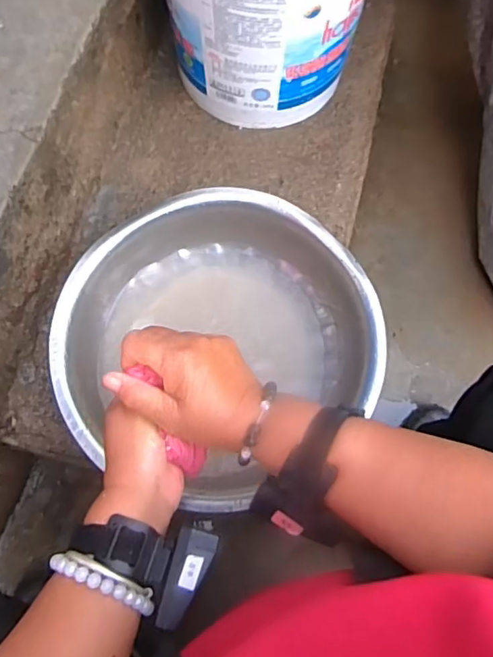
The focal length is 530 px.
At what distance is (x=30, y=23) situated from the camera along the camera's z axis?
1.888 feet

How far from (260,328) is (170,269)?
145 mm

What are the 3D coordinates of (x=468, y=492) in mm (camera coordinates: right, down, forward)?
(138, 100, 339)

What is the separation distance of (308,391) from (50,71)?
465 mm

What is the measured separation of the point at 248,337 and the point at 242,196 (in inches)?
6.85

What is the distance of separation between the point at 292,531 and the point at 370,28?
81.6 centimetres

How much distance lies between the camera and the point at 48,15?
0.580 meters

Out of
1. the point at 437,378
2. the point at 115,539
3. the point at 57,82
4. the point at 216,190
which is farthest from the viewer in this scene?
the point at 437,378

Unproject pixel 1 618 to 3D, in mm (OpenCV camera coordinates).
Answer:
(-182, 212, 408)

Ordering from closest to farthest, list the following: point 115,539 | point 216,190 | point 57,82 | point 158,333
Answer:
point 115,539, point 158,333, point 57,82, point 216,190

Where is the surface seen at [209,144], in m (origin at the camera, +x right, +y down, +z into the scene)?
(-0.056, -0.278, 0.786)

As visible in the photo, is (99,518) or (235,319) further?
(235,319)

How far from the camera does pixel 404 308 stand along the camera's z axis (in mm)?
878

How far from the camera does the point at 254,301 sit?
681mm

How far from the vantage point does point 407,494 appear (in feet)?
1.176

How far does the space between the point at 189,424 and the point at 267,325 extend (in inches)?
11.49

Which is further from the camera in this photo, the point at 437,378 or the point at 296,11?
the point at 437,378

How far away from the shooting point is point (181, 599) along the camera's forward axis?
38.5 centimetres

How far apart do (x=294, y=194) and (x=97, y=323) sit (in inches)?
13.07

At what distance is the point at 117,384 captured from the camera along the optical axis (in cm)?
40.6

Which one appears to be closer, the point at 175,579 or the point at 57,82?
the point at 175,579

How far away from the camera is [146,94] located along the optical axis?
2.663 feet

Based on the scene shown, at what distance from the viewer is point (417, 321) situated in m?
0.871
